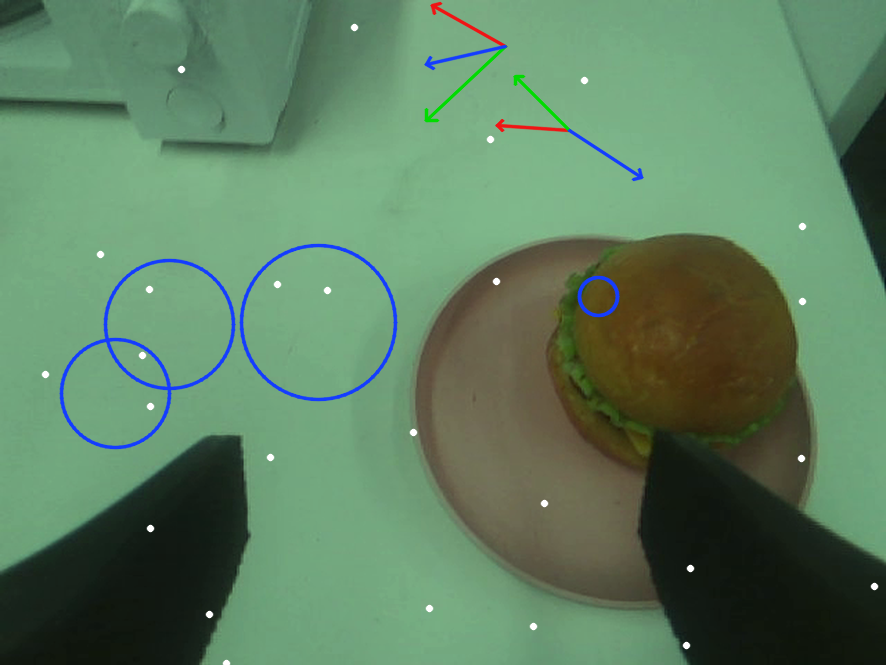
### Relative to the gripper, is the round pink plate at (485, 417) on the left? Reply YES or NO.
NO.

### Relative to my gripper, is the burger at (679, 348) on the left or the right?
right

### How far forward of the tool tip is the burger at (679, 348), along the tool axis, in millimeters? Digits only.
174

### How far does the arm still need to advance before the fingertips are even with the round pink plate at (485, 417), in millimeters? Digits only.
236

